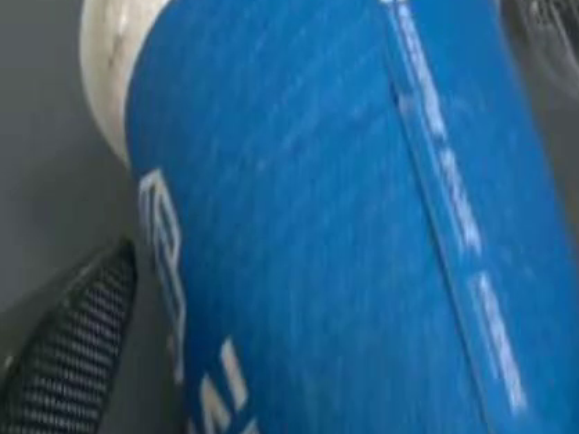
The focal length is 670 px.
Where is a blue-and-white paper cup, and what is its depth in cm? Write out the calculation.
Position in the image: (306, 93)
Edges: (162, 287), (553, 187)
Size in pixels = √((553 − 162)² + (287 − 187)²) = 404 px
Real size ≈ 6.2 cm
Depth = focal length × real size / size in pixels = 670 × 6.2 / 404 = 10.3 cm
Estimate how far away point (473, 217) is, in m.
0.091
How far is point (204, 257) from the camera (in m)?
0.099
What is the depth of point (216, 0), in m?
0.108
